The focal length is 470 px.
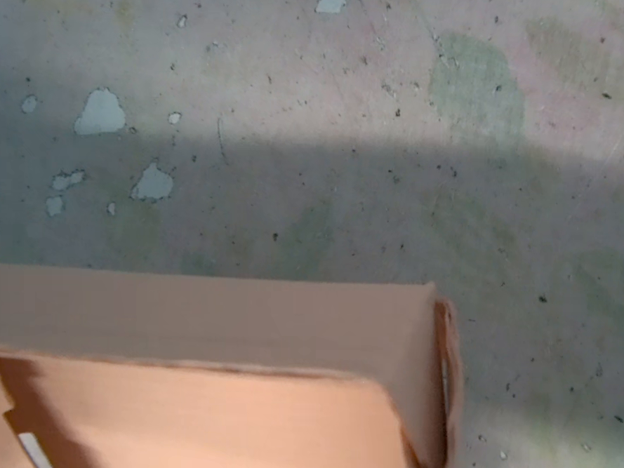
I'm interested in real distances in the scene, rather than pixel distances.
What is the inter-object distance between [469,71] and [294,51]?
0.222 ft

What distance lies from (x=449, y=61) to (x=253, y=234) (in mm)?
94

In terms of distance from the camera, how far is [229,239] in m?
0.193

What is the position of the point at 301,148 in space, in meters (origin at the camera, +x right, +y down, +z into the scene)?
(-0.002, -0.030, 0.185)

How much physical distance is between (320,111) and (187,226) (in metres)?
0.065

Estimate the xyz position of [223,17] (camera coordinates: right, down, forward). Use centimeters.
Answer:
(-3.1, -7.9, 20.1)

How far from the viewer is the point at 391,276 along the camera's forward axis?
16.9 centimetres

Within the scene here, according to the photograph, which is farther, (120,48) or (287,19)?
(120,48)

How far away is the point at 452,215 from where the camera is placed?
0.533ft

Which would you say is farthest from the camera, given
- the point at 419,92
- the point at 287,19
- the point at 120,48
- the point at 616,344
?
the point at 120,48

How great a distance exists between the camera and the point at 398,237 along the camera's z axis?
0.555 feet

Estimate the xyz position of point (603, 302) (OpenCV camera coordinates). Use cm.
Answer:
(9.8, 2.2, 14.1)

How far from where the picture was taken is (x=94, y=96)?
0.219 m

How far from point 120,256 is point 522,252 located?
0.153m

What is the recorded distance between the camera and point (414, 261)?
166 millimetres

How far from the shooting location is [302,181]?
18.4cm

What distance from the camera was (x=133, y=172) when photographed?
209 mm

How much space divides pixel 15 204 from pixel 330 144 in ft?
0.428

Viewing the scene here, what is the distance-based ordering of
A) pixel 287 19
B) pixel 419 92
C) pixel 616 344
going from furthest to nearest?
1. pixel 287 19
2. pixel 419 92
3. pixel 616 344

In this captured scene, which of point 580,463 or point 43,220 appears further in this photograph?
point 43,220

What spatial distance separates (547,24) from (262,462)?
162mm

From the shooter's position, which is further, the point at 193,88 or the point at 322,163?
the point at 193,88

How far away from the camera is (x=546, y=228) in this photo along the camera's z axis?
15.0 centimetres
